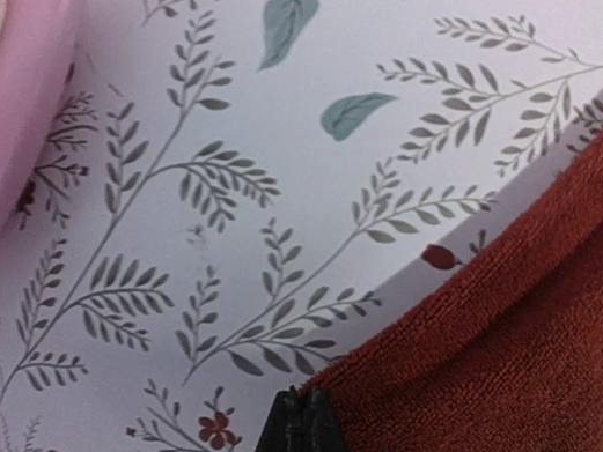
Let me check the distance from the surface at (436, 57) to the surface at (178, 105). In cm, please. Answer in JSON. -> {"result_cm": 8.3}
Please tell me the depth of the surface at (85, 45) as seen from the camera. In cm, please. Answer in JSON. -> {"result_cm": 13.0}
Range to the surface at (476, 338) (cm)? Answer in JSON. -> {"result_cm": 9.5}
Give the depth of the surface at (178, 105) relative to the camera. In cm, please. Answer in JSON. -> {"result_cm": 12.0}
How far is the surface at (592, 362) from where the picture was taken (cm)? Answer in JSON. -> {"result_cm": 8.7}
Given 20 centimeters, is the surface at (436, 57) nearer the camera than that? Answer in JSON. -> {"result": true}
What distance is the surface at (588, 68) from the camera at (cm)? Answer in JSON. -> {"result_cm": 10.0}
Let me check the distance from the surface at (588, 68) to the surface at (543, 102). In cm, please. Answer in JSON. -> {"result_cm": 2.5}
